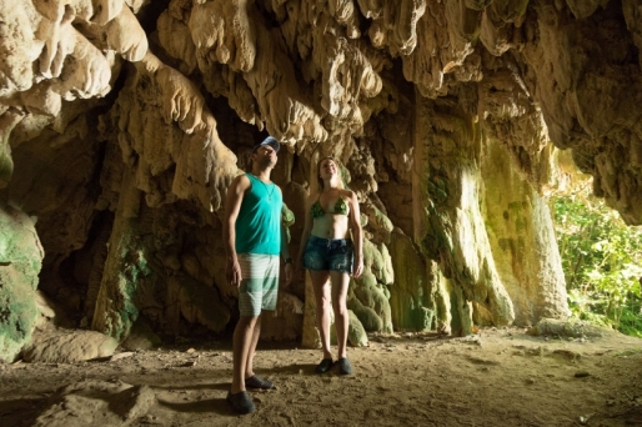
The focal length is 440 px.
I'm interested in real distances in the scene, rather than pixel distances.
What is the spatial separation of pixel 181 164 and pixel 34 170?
2.31 m

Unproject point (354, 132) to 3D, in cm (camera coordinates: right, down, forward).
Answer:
(52, -126, 689)

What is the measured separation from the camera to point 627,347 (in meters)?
5.22

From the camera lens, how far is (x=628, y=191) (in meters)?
4.03

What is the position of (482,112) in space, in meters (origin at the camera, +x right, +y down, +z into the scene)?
(2.29, -1.42, 6.13)

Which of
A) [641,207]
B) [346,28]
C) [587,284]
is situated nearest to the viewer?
[641,207]

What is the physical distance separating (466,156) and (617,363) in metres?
3.56

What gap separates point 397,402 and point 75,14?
13.3 ft

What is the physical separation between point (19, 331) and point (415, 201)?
5.54 meters

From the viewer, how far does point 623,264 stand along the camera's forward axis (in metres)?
11.8

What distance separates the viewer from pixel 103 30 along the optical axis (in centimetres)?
453

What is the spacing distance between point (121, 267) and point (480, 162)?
19.3ft

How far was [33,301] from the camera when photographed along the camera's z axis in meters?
5.71

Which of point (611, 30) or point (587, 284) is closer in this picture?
point (611, 30)

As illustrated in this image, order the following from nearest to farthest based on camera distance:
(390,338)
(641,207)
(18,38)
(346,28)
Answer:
1. (18,38)
2. (641,207)
3. (346,28)
4. (390,338)

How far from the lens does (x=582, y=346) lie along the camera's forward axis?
17.8ft

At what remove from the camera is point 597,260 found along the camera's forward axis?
1250 cm

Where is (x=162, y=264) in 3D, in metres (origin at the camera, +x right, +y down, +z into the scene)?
(-2.52, 0.81, 7.20)

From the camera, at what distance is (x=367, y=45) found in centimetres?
585

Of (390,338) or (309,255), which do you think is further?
(390,338)

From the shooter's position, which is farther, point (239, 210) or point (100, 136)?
point (100, 136)

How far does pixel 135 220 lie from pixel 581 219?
12.0m

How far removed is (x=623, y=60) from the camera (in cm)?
350
